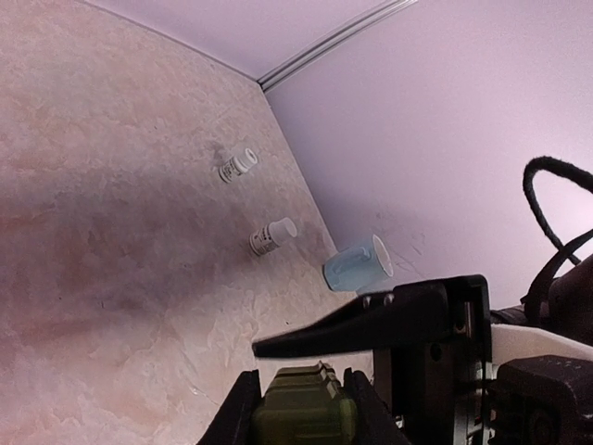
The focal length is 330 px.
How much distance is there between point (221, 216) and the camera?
1.352 feet

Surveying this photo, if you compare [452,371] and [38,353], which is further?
[38,353]

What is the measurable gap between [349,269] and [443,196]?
0.987 feet

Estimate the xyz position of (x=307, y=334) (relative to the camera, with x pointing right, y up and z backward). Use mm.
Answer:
(4, -42, -120)

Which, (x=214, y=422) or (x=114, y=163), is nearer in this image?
(x=214, y=422)

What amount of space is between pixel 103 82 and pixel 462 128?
2.260 ft

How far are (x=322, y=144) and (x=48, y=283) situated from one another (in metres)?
0.691

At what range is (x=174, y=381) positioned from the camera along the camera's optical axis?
0.247 meters

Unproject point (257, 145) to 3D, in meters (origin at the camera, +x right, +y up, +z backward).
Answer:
(-0.076, 0.146, -0.600)

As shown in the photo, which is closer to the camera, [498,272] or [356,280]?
[356,280]

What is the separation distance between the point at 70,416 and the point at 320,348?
0.612ft

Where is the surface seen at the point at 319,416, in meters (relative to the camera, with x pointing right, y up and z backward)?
(0.005, -0.043, -0.065)

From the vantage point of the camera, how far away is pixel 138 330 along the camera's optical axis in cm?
24.1

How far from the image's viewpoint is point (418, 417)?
0.446ft

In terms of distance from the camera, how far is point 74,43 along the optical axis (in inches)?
11.19

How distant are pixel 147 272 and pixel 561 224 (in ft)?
2.586

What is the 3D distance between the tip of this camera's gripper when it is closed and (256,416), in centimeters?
2.9

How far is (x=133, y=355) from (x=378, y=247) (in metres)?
0.442

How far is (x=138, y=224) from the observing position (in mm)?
290

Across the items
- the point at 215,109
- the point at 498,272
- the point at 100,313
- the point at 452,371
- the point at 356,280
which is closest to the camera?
the point at 452,371

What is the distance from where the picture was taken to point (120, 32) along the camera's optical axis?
368 mm

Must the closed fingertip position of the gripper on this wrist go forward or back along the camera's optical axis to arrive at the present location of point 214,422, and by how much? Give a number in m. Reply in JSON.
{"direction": "back", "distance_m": 0.029}

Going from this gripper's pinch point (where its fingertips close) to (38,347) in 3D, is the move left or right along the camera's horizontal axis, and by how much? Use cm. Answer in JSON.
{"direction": "left", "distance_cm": 17.6}

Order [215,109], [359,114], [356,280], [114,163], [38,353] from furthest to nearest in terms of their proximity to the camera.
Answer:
1. [359,114]
2. [356,280]
3. [215,109]
4. [114,163]
5. [38,353]

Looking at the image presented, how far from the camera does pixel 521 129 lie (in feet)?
1.947

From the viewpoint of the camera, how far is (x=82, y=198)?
0.243 meters

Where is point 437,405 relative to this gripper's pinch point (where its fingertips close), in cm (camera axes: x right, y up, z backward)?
(6.4, -3.4, -3.2)
